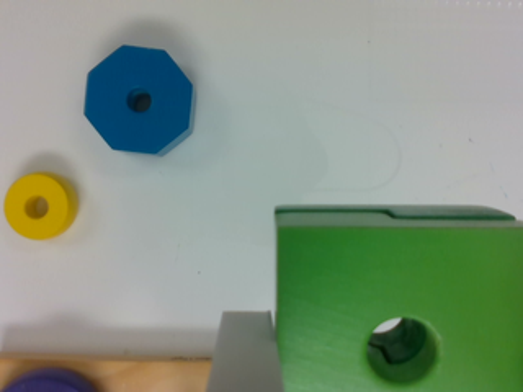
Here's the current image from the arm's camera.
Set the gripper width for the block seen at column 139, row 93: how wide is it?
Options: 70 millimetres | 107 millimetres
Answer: 70 millimetres
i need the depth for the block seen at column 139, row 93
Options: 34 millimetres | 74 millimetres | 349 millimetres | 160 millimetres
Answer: 349 millimetres
